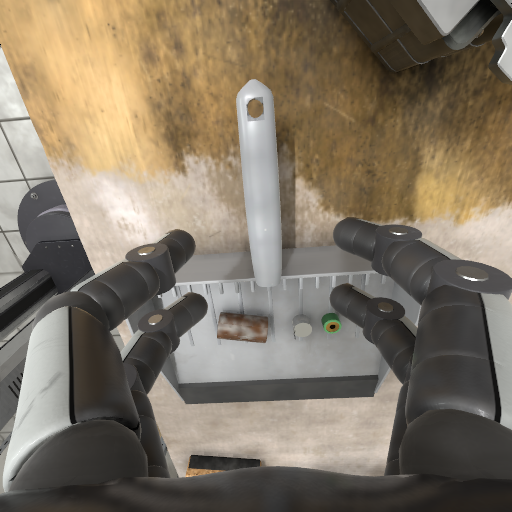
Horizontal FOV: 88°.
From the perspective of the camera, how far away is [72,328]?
0.207 feet

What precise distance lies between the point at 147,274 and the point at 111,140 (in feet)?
0.528

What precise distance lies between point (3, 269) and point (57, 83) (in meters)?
1.435

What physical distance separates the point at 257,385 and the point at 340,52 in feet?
1.078

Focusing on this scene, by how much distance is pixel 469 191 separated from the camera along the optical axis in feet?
0.709

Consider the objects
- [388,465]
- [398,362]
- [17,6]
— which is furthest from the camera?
[17,6]

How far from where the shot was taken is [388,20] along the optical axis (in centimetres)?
13.8

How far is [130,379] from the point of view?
0.308ft

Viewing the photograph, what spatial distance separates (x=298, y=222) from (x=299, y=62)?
0.114 m

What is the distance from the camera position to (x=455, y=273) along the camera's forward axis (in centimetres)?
7.3

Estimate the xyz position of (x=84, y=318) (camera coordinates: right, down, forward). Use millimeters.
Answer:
(-44, 16, 68)

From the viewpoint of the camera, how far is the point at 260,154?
0.490ft

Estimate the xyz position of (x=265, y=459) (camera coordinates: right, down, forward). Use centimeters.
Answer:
(1.5, 31.3, 40.6)

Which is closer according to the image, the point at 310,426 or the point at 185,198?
the point at 185,198

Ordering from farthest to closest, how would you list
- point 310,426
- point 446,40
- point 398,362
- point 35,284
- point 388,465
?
1. point 35,284
2. point 310,426
3. point 446,40
4. point 398,362
5. point 388,465

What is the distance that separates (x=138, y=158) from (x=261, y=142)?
0.378 feet

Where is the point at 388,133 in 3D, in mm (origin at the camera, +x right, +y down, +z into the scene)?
(99, -92, 198)

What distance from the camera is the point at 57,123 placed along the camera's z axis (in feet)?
0.649

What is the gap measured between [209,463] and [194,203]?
1.285ft

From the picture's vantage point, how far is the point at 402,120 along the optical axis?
19.4cm

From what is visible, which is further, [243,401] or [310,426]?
[310,426]

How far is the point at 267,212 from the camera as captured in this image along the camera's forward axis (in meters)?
0.169

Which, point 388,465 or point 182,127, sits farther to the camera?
point 182,127
